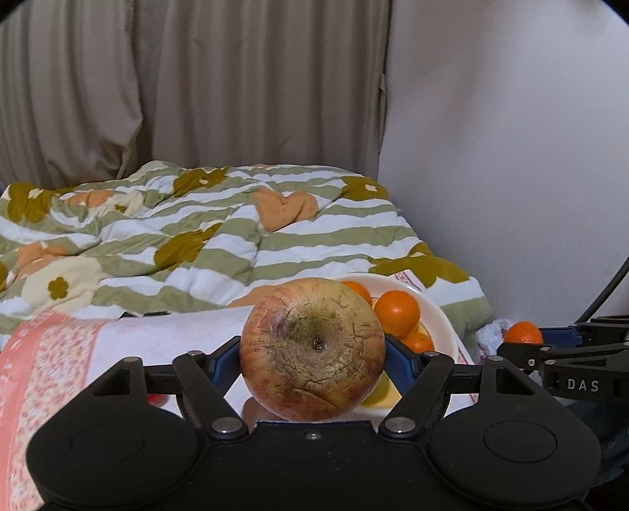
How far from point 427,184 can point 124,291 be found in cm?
103.9

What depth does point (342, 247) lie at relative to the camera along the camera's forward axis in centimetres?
80.2

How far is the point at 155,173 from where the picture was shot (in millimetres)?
1043

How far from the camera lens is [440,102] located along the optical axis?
0.820m

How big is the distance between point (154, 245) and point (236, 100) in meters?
0.807

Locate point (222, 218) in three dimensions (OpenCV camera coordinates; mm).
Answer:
(-276, -167, 846)

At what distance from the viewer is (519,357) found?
159 mm

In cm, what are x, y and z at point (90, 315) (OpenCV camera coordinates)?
(-52.4, 9.6, 53.7)

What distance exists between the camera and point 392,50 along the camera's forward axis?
98.0 cm

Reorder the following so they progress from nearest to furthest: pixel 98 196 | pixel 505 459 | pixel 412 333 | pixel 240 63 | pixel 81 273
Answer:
pixel 505 459
pixel 412 333
pixel 81 273
pixel 98 196
pixel 240 63

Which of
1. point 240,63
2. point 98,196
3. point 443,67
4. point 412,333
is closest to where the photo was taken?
point 412,333

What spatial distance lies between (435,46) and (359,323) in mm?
1114

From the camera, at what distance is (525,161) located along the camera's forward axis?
1.866 feet

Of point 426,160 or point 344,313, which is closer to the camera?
point 344,313

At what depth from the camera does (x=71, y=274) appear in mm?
582

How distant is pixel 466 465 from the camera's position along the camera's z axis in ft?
0.142

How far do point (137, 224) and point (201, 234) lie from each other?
22.0 cm

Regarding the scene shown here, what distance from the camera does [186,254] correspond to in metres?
0.694

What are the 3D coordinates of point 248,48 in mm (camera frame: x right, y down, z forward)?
(-280, -956, 953)

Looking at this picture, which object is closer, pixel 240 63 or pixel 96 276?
pixel 96 276

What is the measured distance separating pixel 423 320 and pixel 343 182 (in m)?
0.836

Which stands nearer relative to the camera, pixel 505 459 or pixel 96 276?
pixel 505 459

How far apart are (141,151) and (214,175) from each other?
41.4cm
